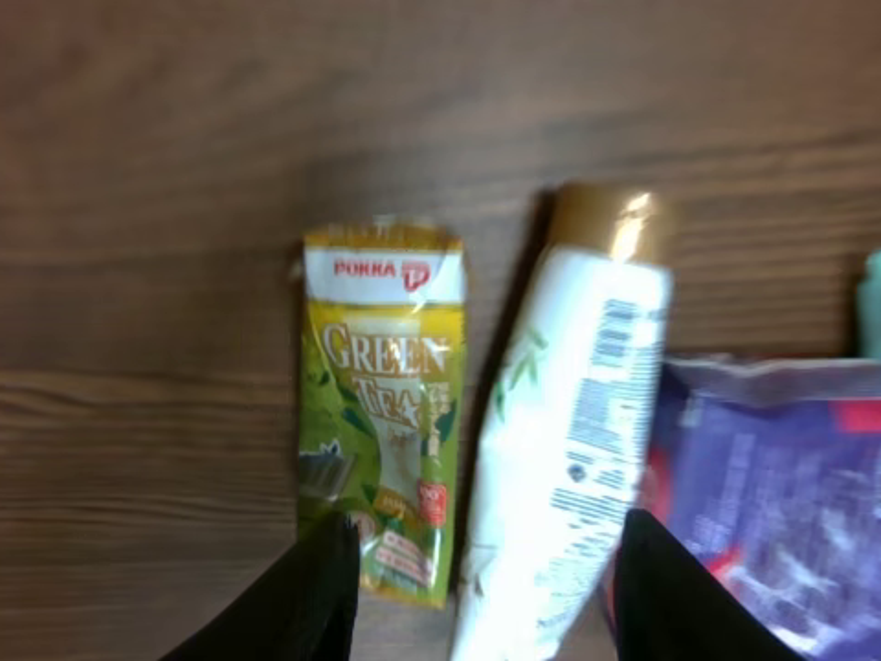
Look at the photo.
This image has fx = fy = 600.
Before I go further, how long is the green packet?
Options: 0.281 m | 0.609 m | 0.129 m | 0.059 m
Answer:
0.129 m
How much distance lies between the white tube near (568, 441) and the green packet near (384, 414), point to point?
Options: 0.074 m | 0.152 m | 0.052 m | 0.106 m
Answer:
0.074 m
